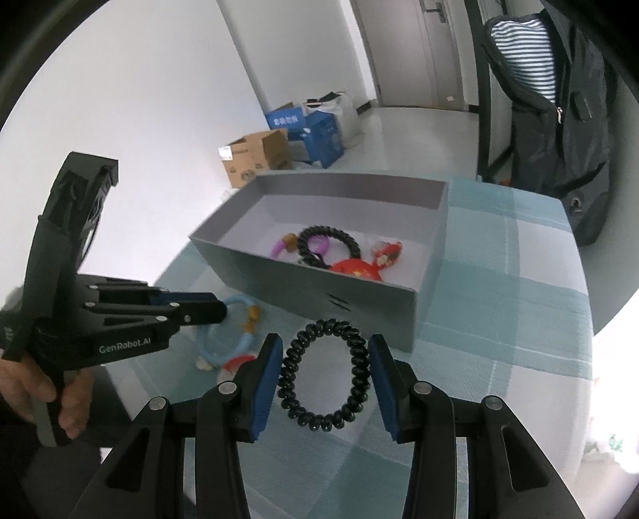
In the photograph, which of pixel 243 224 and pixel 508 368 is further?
pixel 243 224

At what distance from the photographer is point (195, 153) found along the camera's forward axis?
2.774 feet

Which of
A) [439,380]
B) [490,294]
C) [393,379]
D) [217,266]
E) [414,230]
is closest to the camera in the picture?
[393,379]

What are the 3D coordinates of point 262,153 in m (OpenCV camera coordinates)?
(-0.239, -0.461, 0.826)

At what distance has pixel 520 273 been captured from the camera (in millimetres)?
145

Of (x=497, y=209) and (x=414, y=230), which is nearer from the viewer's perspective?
(x=414, y=230)

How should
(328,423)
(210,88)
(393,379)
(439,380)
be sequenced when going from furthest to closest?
(210,88) > (439,380) > (328,423) > (393,379)

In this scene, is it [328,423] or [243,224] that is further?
[243,224]

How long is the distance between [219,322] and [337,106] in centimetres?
136.0

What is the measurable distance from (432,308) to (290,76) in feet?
5.158

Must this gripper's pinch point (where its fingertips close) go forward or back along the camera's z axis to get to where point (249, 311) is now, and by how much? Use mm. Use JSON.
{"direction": "forward", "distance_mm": 50}

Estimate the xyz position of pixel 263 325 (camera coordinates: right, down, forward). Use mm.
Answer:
(-47, 39, 181)

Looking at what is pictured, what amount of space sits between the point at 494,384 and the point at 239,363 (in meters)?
0.156

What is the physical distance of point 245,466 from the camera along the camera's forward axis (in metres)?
0.111

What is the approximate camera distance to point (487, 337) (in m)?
0.127

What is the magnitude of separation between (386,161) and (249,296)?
46.90 inches

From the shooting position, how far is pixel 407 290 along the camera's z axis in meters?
0.095

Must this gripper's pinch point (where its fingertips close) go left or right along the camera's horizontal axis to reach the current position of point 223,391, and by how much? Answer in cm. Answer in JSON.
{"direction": "left", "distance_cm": 3.5}

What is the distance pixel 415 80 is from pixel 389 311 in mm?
2365

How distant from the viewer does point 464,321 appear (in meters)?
0.139

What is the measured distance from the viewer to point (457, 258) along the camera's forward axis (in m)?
0.172

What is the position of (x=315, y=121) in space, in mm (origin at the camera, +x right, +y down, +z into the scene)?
(-49, -759, 1044)

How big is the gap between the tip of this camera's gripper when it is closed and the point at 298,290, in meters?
0.035

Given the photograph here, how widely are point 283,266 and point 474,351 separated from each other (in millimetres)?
125

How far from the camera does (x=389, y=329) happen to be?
12.6cm

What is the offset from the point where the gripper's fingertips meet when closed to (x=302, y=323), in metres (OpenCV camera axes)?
(-0.018, -0.002, 0.043)

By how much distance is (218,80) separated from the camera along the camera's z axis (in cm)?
76.6
